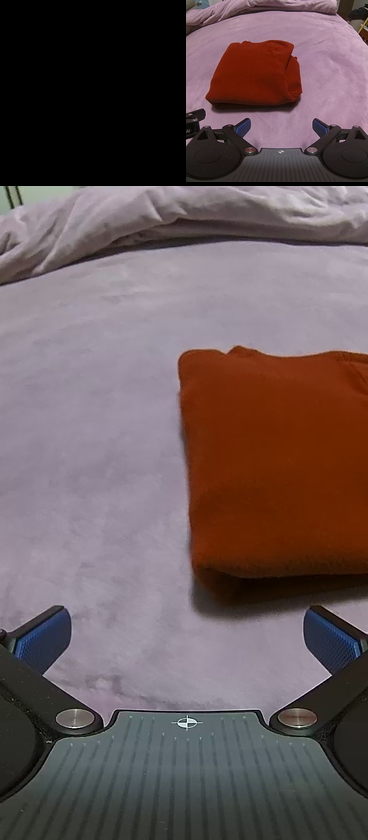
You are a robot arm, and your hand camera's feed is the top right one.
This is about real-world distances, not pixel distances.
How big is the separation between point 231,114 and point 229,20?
32.23 inches

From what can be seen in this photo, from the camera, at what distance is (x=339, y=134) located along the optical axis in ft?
0.254

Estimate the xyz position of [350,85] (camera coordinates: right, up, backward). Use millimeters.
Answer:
(215, 17, -252)

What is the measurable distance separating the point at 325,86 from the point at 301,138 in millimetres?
149

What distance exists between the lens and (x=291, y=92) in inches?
7.84

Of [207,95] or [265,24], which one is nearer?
[207,95]

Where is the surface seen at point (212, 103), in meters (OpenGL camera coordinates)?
(-0.148, -0.027, -0.206)

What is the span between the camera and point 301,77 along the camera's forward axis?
0.268 meters

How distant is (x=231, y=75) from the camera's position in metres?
0.218

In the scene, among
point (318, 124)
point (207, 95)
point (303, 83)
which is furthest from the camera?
point (303, 83)

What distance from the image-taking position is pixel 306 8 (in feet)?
2.026

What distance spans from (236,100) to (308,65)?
223 millimetres

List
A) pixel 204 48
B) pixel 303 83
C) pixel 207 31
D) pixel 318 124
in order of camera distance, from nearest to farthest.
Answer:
pixel 318 124 → pixel 303 83 → pixel 204 48 → pixel 207 31

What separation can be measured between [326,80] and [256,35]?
0.356 m

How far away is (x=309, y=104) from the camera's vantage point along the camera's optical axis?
0.221 meters

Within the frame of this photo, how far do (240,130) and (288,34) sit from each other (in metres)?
0.435

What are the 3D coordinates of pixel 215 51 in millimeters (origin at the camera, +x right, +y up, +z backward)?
(-276, 181, -392)

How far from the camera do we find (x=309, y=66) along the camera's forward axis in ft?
0.955

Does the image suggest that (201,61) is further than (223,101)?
Yes

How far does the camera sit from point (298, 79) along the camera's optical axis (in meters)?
0.220

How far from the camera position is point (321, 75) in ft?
0.888

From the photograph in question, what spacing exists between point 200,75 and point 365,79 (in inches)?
23.28
